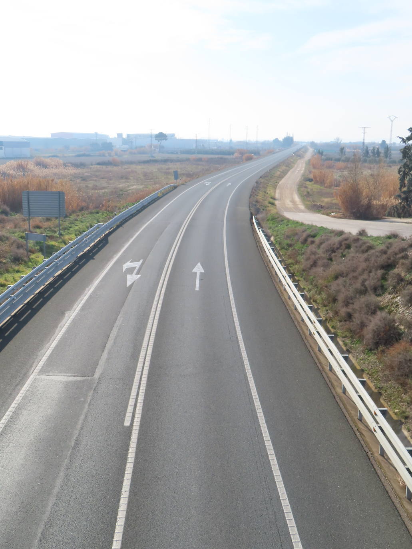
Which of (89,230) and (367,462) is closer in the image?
(367,462)

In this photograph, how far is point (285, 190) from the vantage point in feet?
189

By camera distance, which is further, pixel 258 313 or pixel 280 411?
pixel 258 313

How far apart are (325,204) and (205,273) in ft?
98.5

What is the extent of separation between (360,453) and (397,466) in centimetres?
95

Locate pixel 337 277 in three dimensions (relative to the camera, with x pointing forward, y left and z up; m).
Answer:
(16.88, -4.70, -0.11)

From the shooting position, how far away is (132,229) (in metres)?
28.2

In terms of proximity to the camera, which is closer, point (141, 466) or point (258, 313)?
point (141, 466)

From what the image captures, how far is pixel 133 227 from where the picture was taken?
28.6 m

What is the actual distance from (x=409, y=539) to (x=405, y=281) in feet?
30.1

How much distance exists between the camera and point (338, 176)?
7525cm

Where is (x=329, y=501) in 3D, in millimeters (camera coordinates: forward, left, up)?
(6918, -1814, -3320)

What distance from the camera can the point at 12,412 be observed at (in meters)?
9.09

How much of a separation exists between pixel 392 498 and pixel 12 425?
6563 millimetres

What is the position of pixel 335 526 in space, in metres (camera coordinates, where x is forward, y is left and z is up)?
(6.45, -1.76, -3.44)

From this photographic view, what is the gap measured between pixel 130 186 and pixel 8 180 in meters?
27.2

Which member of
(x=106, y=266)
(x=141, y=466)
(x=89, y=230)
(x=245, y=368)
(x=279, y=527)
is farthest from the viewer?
(x=89, y=230)

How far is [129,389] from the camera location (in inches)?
397

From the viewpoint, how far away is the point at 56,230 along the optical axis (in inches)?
1099

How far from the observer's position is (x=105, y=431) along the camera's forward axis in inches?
337

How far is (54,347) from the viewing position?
39.5 ft

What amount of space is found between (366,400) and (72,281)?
12217 mm

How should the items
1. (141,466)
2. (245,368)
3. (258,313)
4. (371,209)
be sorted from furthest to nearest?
1. (371,209)
2. (258,313)
3. (245,368)
4. (141,466)
